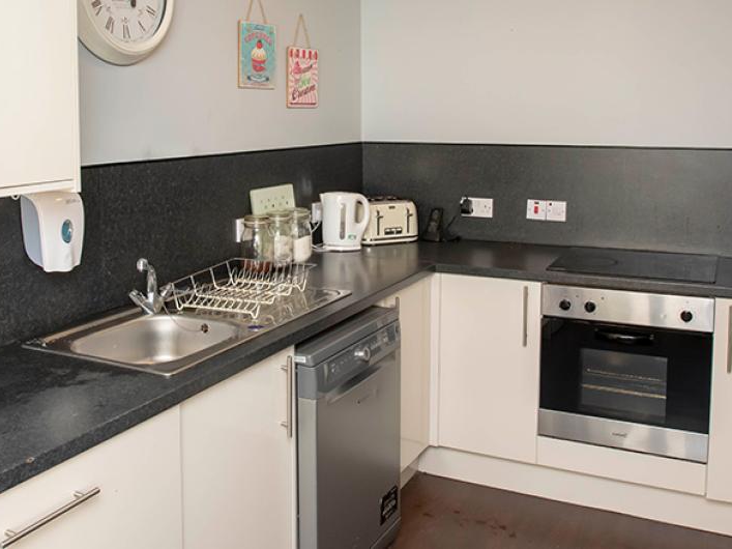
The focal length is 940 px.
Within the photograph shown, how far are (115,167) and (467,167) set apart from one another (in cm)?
176

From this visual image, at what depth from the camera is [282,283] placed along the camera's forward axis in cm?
286

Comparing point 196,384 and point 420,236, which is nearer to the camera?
point 196,384

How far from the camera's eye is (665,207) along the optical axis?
359 centimetres

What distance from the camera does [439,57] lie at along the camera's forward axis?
3.93m

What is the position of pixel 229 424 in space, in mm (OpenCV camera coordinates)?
(-312, 341, 2120)

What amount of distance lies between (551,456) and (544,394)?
23 cm

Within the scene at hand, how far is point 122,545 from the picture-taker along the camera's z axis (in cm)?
178

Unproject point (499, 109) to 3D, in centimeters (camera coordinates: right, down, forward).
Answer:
(54, -67, 384)

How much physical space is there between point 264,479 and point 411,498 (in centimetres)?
126

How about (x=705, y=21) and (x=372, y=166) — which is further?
(x=372, y=166)

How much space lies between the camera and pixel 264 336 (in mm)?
2277

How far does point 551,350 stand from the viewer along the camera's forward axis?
3.25 meters

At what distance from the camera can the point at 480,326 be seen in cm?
335

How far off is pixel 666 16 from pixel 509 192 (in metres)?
0.88

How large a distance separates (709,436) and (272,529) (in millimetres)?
1542

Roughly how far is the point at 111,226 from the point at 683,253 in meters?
2.16

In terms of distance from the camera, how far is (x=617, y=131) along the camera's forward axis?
3.65m

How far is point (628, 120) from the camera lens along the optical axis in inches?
143

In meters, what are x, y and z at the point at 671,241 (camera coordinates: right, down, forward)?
(1.16, -0.12, 3.61)

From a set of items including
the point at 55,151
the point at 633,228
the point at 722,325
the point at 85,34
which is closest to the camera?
the point at 55,151

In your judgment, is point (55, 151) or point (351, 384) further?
point (351, 384)

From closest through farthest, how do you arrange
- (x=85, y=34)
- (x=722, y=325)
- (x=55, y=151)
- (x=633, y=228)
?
1. (x=55, y=151)
2. (x=85, y=34)
3. (x=722, y=325)
4. (x=633, y=228)
